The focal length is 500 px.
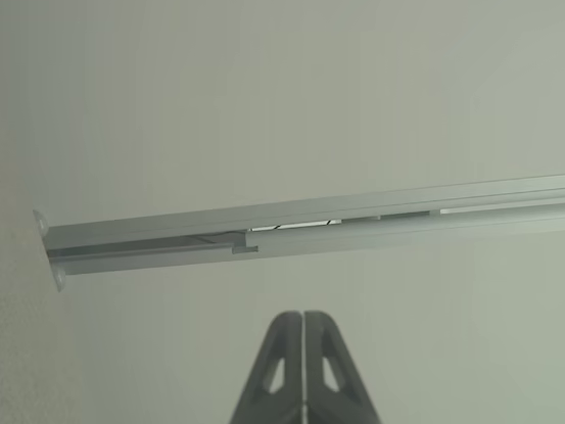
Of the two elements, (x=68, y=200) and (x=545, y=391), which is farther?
(x=545, y=391)

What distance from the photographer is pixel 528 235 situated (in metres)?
0.70

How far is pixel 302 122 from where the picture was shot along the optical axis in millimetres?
638

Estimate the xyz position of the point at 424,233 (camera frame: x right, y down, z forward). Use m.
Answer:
(0.197, 0.029, 0.687)

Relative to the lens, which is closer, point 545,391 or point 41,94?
point 41,94

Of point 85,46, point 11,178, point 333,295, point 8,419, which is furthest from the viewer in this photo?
point 333,295

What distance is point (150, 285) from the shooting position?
0.69 metres

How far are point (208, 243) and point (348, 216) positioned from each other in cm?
19.1

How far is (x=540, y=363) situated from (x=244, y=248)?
0.50 metres

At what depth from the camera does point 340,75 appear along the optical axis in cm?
62.8

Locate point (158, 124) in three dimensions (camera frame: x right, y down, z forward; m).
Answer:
(-0.147, -0.104, 0.631)

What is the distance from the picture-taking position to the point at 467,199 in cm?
67.5

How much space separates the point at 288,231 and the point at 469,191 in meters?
0.25

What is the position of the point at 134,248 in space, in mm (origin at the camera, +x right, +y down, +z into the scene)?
(-195, 49, 677)

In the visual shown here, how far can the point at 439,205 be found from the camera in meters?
0.68

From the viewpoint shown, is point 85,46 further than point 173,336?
No

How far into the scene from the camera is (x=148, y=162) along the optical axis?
2.102 ft

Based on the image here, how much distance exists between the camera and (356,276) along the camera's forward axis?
0.70m

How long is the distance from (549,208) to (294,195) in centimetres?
35.8

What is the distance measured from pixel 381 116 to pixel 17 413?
1.674 feet

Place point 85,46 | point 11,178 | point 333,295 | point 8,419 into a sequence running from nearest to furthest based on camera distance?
point 8,419, point 11,178, point 85,46, point 333,295

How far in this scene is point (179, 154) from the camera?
641 mm

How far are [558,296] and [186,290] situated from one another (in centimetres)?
54.8
